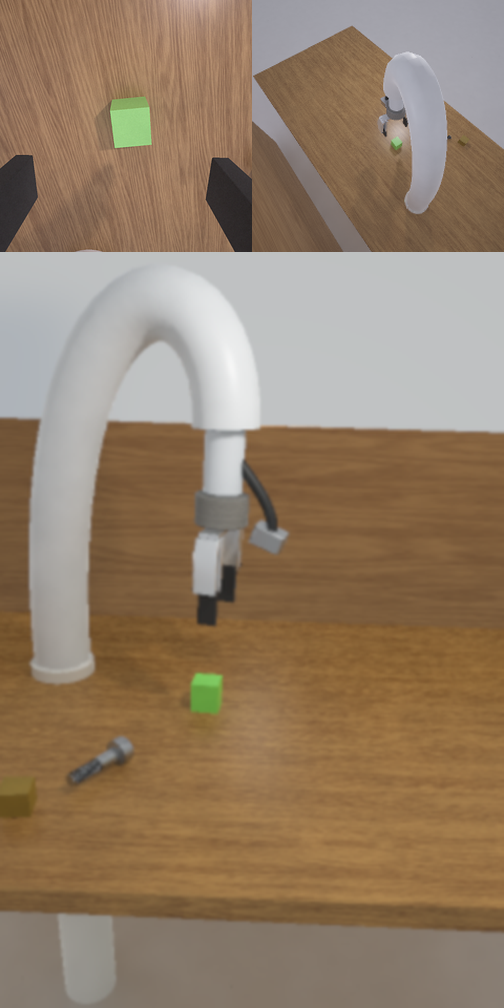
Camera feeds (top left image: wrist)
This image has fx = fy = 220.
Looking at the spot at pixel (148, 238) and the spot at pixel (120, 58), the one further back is the spot at pixel (148, 238).
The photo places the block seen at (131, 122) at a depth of 0.195 m.
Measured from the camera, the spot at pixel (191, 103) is 0.231 m away.
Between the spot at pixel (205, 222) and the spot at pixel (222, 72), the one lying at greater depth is the spot at pixel (205, 222).
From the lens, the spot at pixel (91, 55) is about 0.214 m away.
